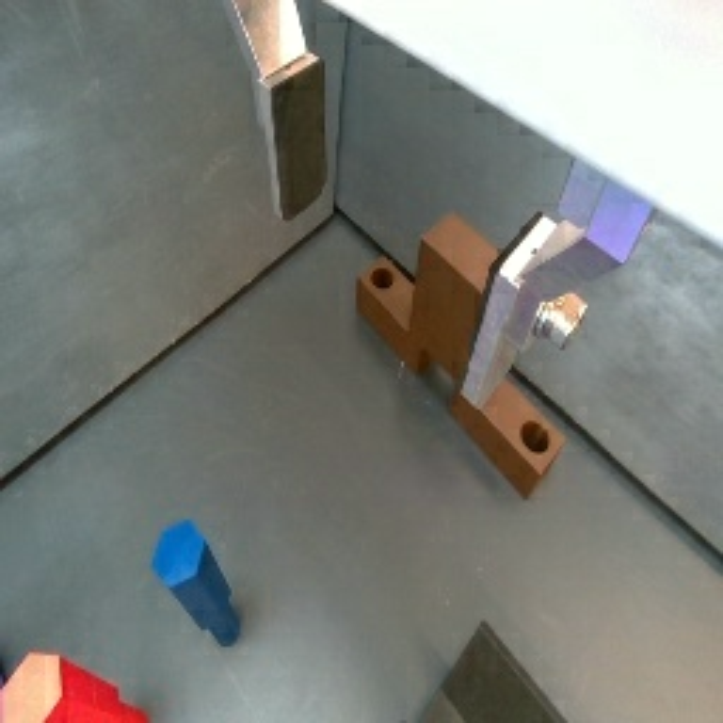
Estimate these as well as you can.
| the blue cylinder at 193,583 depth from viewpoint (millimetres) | 190 |
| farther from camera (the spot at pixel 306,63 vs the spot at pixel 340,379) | spot at pixel 340,379 |
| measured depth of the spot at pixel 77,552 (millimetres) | 288 |
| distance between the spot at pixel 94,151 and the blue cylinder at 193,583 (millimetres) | 262 |
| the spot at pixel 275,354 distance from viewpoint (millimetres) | 366 |
